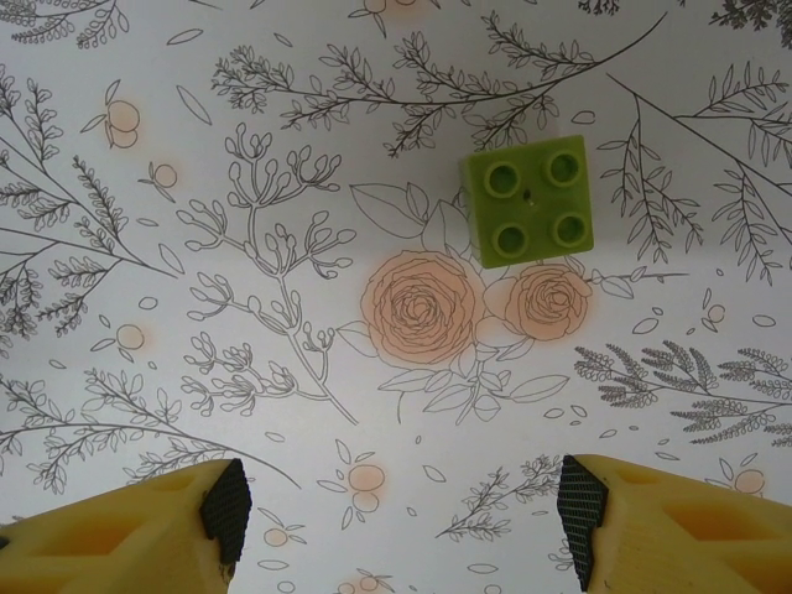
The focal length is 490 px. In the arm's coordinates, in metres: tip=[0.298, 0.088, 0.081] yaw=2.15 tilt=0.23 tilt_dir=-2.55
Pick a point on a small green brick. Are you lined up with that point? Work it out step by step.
Small green brick: pixel (529, 207)
Where the gripper would land: (402, 360)
Offset right in the image ~ 0.035 m
Offset up in the image ~ 0.051 m
Image right, in the arm's axes = (cos(yaw), sin(yaw)) = (cos(2.15), sin(2.15)) = (-0.547, 0.837)
Image up, in the arm's axes = (-sin(yaw), cos(yaw)) = (-0.837, -0.547)
Move = offset right * image right + offset up * image up = 0.035 * (-0.547, 0.837) + 0.051 * (-0.837, -0.547) = (-0.062, 0.001) m
New position = tip + move = (0.298, 0.088) + (-0.062, 0.001) = (0.236, 0.089) m
Distance to move = sqrt((-0.062)**2 + 0.001**2) = 0.062 m
Lined up (within 0.02 m)? 0.062 >= 0.02, so no
